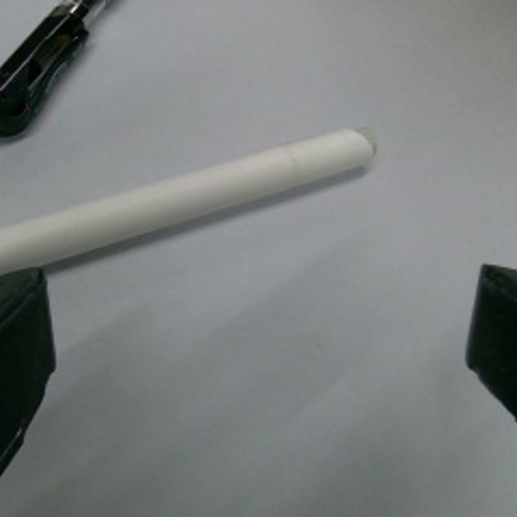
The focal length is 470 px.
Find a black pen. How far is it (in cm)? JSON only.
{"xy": [22, 74], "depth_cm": 14.1}
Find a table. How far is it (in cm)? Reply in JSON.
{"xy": [421, 138], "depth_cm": 15.7}
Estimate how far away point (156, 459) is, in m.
0.11
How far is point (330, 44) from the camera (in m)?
0.17
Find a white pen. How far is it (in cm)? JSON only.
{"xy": [110, 220], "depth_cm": 12.6}
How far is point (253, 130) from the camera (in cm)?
15.3
